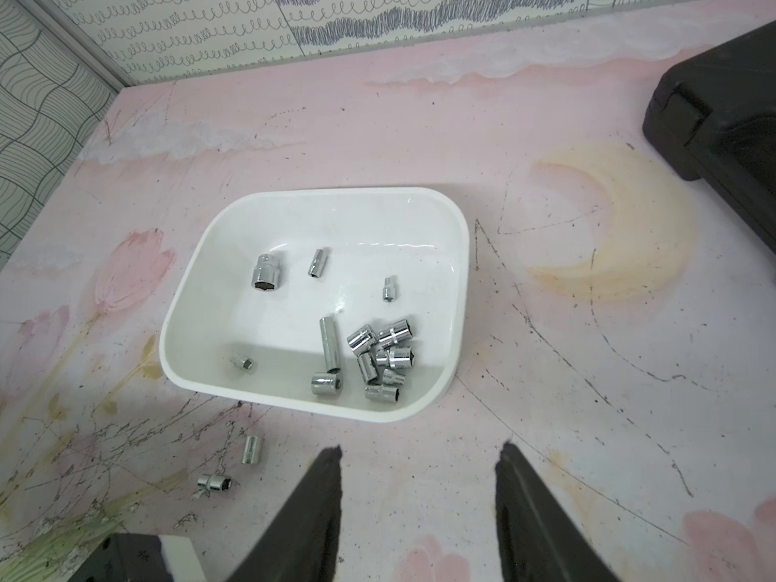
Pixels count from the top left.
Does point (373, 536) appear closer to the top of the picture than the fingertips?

No.

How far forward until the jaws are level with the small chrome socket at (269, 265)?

Around 247 mm.

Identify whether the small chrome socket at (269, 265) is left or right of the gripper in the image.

Left.

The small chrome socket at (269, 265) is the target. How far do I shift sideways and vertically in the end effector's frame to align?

Left by 145 mm; down by 65 mm.

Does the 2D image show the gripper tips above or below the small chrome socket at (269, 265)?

Below.

